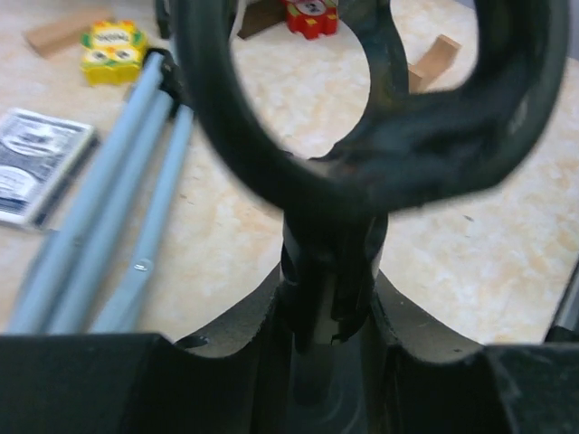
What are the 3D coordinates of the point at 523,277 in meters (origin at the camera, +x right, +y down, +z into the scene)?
(0.173, 0.045, 0.273)

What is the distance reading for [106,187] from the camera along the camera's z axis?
247 mm

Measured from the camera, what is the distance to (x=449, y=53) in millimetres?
376

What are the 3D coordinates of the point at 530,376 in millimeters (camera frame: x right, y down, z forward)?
(20, 13, 30)

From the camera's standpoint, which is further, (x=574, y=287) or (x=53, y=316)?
(x=574, y=287)

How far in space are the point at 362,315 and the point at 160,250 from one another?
0.675ft

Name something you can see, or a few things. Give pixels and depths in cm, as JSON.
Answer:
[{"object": "card deck", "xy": [14, 167], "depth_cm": 28.8}, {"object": "yellow toy", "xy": [112, 51], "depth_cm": 35.8}, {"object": "black round-based holder", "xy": [336, 253], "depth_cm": 8.4}]

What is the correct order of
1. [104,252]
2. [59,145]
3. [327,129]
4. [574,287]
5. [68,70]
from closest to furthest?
[104,252] → [574,287] → [59,145] → [327,129] → [68,70]

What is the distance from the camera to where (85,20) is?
0.389 metres

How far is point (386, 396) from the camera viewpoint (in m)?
0.073

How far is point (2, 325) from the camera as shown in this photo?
251mm

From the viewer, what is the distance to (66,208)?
29.4 centimetres

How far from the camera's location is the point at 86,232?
0.232m

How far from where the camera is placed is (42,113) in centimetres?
34.1

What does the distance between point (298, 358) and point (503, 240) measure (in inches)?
9.28

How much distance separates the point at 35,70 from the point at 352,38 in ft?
0.991

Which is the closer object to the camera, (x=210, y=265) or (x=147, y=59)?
(x=210, y=265)

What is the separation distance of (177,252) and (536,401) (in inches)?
10.51
